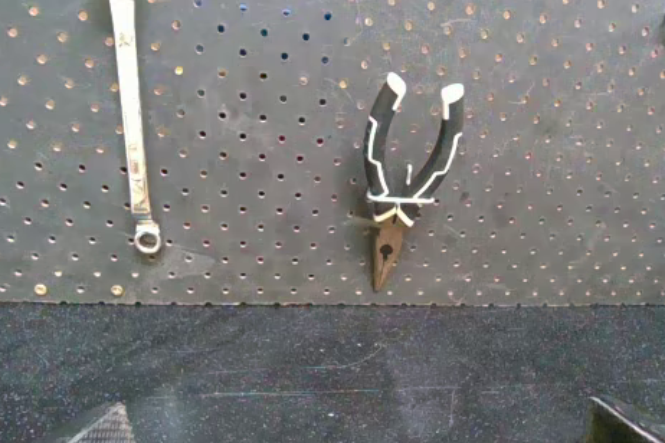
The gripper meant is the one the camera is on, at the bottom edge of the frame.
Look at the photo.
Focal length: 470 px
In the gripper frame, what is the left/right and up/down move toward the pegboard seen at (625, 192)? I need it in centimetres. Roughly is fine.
21 right; 5 down

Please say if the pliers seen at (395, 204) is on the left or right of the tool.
right

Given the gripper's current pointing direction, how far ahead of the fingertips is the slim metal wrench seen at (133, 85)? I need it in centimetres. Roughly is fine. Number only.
22

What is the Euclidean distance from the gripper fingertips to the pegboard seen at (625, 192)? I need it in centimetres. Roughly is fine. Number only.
37

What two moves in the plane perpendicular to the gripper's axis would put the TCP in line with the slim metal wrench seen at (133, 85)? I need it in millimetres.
145 left; 41 up

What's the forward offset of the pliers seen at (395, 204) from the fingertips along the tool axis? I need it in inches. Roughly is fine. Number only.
9

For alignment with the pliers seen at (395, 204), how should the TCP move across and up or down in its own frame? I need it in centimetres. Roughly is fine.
2 right; 3 down

